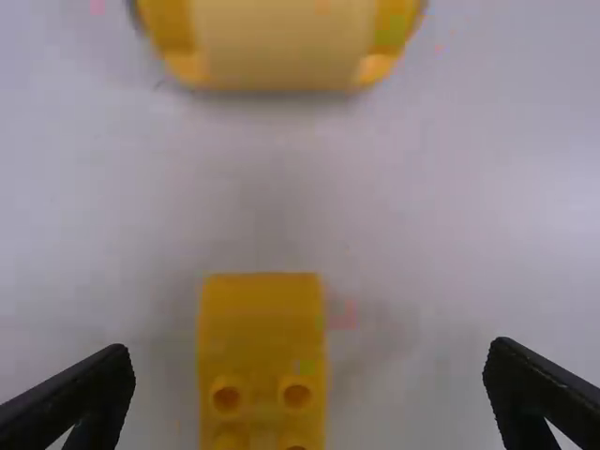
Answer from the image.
Input: From the point at 442,30, how far is the yellow block located at 264,327, in millimetres? Answer in JSON.
Output: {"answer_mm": 90}
Input: Estimate the distance from the camera to the point at 58,352. (in millimetres) Answer in JSON.
Output: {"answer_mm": 103}
Input: The yellow block located at 264,327 is how far from the camera, in millimetres? Answer in JSON.
Output: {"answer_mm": 84}
Input: What's the distance from my viewpoint to the point at 205,218, in millimetres? Answer in JSON.
Output: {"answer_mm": 100}
